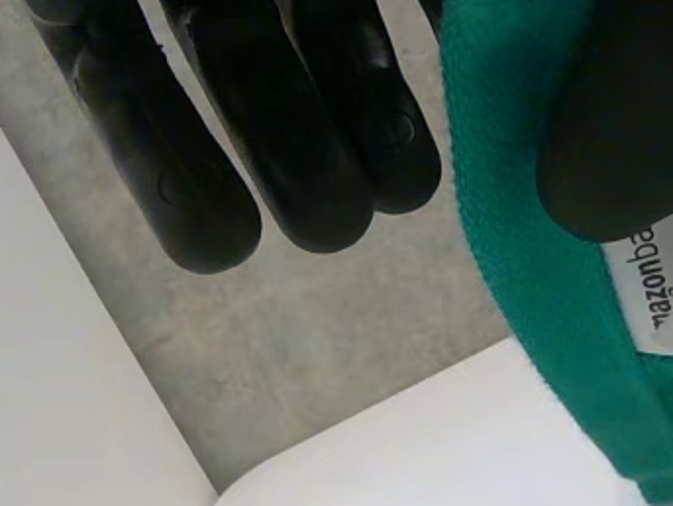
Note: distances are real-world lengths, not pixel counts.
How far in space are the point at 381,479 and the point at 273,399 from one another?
19.2 centimetres

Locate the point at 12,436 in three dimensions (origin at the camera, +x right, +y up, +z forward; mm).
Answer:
(-191, -109, 475)

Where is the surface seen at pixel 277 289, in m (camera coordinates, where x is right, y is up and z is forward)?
(-0.049, -0.031, 0.666)

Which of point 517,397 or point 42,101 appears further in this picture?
point 42,101

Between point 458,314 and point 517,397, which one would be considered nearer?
point 517,397

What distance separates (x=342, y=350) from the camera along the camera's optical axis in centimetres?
66.9

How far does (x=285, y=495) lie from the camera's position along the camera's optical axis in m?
0.579

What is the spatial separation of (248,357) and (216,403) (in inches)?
1.97

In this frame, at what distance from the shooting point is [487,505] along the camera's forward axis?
0.403 metres

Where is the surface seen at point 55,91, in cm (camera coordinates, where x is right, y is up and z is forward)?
(-22.9, 13.3, 65.6)

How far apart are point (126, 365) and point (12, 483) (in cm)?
19.8

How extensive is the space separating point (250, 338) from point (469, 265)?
0.199m

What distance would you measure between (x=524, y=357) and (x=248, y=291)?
0.790 feet

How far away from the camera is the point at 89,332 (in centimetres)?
62.3

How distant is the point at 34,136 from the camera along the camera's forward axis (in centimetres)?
66.3

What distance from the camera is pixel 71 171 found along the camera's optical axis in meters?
0.665

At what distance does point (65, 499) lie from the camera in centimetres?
48.8

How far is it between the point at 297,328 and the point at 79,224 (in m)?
0.203

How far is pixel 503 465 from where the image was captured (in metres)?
0.434

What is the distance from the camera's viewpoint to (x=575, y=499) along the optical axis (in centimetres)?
36.1
